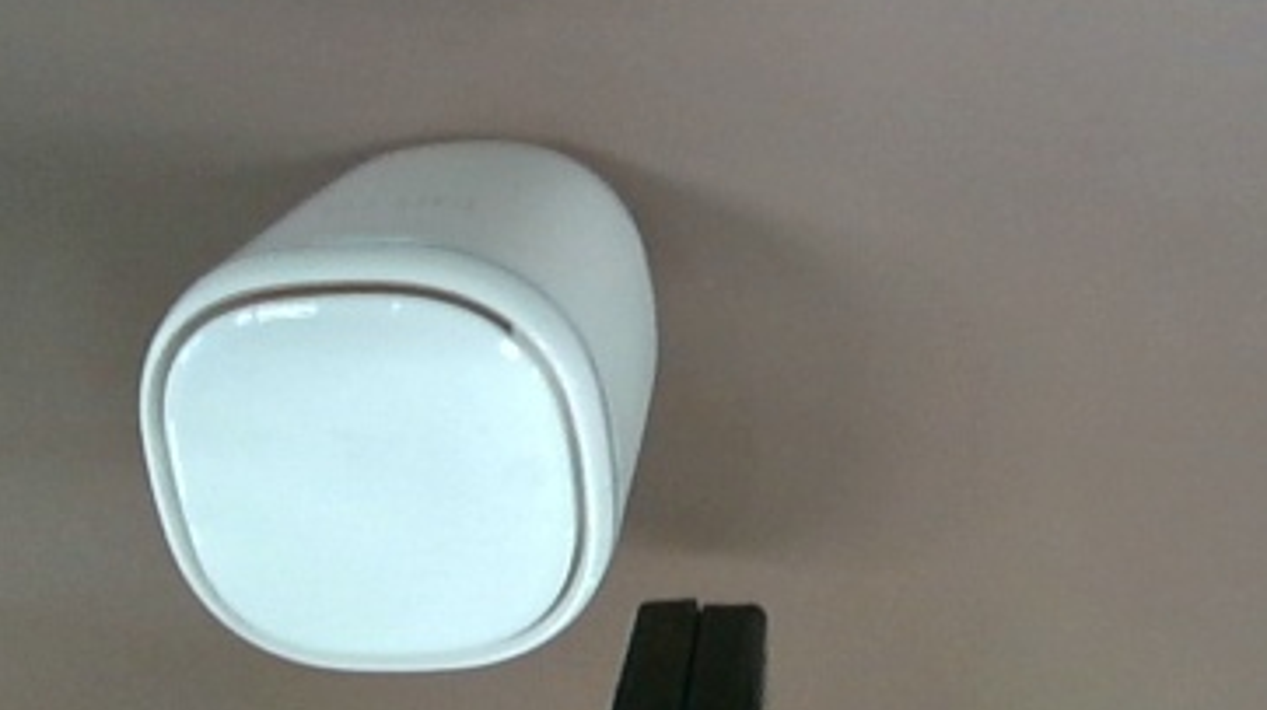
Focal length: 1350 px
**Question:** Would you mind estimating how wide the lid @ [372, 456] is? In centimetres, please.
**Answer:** 12 centimetres

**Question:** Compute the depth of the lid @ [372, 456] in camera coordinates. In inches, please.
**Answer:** 14 inches

